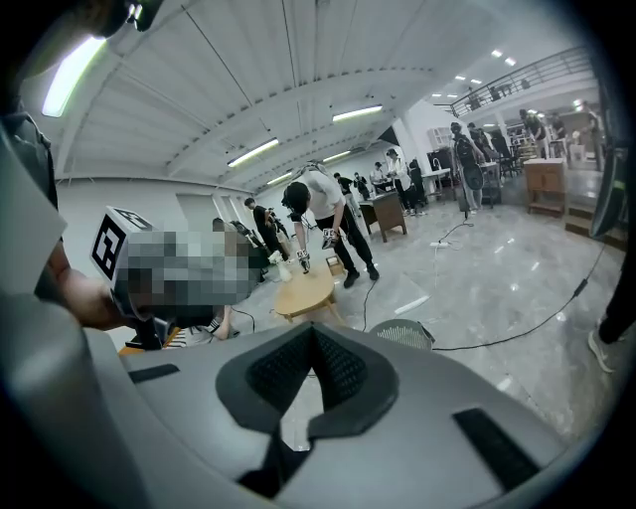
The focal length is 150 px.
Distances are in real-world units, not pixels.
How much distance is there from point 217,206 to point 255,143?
6.735ft

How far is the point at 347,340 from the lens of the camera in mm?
79

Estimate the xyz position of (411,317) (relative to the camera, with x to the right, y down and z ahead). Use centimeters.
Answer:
(76.4, 53.2, 101.7)

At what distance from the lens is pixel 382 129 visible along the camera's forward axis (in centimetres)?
417.5

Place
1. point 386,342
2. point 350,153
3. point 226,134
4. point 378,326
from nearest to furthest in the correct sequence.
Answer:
point 386,342
point 378,326
point 226,134
point 350,153

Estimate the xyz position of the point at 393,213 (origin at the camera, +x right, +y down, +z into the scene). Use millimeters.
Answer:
(1304, -627, 2330)

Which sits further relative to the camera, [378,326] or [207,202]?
[207,202]

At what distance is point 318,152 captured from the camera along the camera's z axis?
15.300 feet

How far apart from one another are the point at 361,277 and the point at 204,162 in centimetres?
390.6

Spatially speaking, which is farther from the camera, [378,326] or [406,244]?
[406,244]

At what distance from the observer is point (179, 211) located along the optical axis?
2415 millimetres

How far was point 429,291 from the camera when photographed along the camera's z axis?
45.06 inches

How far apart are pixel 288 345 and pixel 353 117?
472.5 cm

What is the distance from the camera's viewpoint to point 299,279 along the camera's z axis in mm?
1405

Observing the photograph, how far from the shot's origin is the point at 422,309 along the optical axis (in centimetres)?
102.8

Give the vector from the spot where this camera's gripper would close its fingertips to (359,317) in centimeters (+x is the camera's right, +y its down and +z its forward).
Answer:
(40.7, 55.9, 117.2)

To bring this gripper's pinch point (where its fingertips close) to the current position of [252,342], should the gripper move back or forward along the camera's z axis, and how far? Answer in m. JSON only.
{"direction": "back", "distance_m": 0.033}

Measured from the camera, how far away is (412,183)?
3423 mm

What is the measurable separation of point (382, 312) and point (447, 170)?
12.810 feet

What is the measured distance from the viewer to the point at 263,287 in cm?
282.9

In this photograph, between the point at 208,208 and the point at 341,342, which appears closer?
the point at 341,342

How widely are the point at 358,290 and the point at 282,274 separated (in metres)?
0.862

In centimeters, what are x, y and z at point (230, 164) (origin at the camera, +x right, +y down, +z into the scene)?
(-183.8, -185.6, 274.0)

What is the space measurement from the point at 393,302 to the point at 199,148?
3.599m

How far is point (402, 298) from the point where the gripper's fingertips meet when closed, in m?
1.446

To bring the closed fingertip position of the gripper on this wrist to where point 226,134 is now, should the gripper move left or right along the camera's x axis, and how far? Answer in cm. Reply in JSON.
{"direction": "left", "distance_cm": 150.3}

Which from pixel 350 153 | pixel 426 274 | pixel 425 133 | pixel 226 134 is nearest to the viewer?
pixel 426 274
